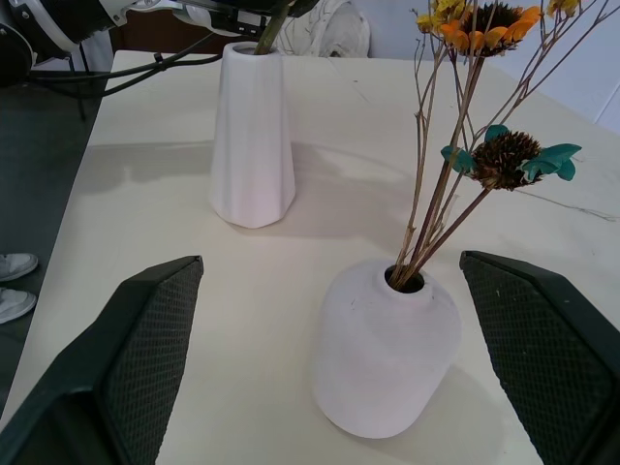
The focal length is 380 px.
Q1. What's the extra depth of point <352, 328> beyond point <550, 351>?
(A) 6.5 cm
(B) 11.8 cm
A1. B

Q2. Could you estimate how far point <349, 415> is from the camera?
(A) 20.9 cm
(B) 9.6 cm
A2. A

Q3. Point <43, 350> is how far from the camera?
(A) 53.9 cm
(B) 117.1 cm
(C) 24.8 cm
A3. C

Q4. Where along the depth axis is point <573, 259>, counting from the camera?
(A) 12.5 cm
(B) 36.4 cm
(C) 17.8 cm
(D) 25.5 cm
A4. B

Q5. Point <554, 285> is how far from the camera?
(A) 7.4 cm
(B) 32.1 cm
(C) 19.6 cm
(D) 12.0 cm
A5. A

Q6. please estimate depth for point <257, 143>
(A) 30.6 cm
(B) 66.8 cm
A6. A

